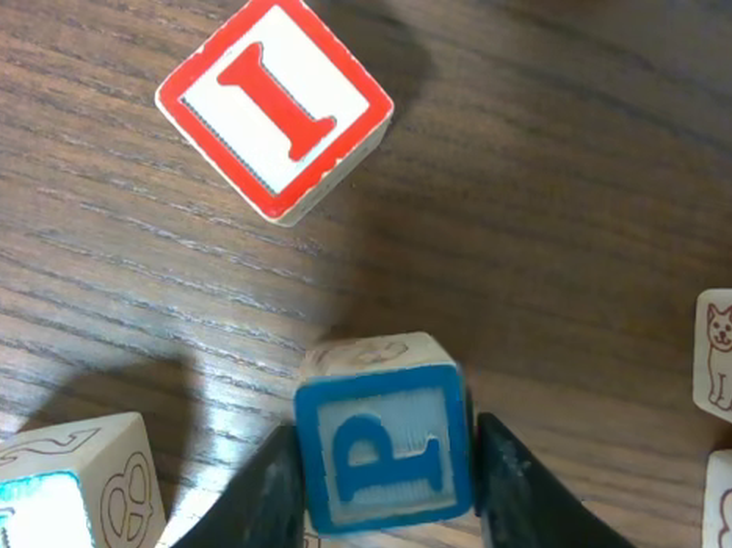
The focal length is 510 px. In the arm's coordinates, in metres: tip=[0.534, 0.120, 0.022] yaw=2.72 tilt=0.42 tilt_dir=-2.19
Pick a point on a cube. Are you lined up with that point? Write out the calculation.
Cube: pixel (378, 400)
Spot straight below the gripper: (375, 466)
Error right in the picture ~ 0.000 m
Error up in the picture ~ 0.014 m
Picture right, in the arm's axes = (cos(yaw), sin(yaw)) = (cos(2.72), sin(2.72)) = (-0.912, 0.409)
Picture up, in the arm's axes = (-sin(yaw), cos(yaw)) = (-0.409, -0.912)
Move = error right * picture right + error up * picture up = 0.000 * (-0.912, 0.409) + 0.014 * (-0.409, -0.912) = (-0.006, -0.013) m
New position = tip + move = (0.534, 0.120) + (-0.006, -0.013) = (0.528, 0.107) m
Length of the move = sqrt((-0.006)**2 + (-0.013)**2) = 0.014 m
Lined up (within 0.02 m)? 0.014 < 0.02, so yes
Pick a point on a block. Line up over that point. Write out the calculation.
Block: pixel (271, 99)
Spot straight below the gripper: (375, 466)
Error right in the picture ~ -0.018 m
Error up in the picture ~ 0.065 m
Picture right, in the arm's axes = (cos(yaw), sin(yaw)) = (cos(2.72), sin(2.72)) = (-0.912, 0.409)
Picture up, in the arm's axes = (-sin(yaw), cos(yaw)) = (-0.409, -0.912)
Move = error right * picture right + error up * picture up = -0.018 * (-0.912, 0.409) + 0.065 * (-0.409, -0.912) = (-0.010, -0.067) m
New position = tip + move = (0.534, 0.120) + (-0.010, -0.067) = (0.524, 0.053) m
Length of the move = sqrt((-0.010)**2 + (-0.067)**2) = 0.068 m
Lined up already (within 0.02 m)? 0.068 >= 0.02, so no
